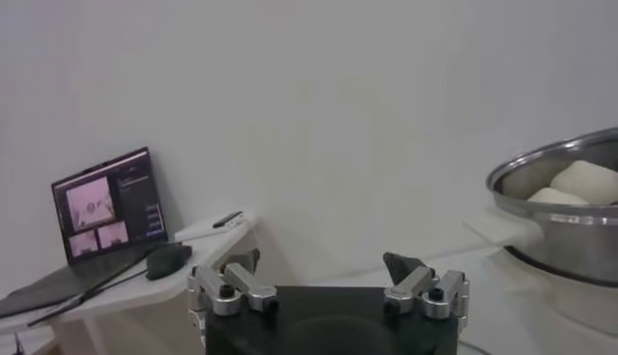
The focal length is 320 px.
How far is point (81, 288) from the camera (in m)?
0.607
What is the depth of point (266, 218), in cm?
79.9
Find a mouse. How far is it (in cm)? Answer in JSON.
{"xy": [166, 260], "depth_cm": 55.4}
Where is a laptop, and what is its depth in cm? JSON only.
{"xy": [106, 198], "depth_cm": 87.6}
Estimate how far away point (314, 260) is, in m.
0.788
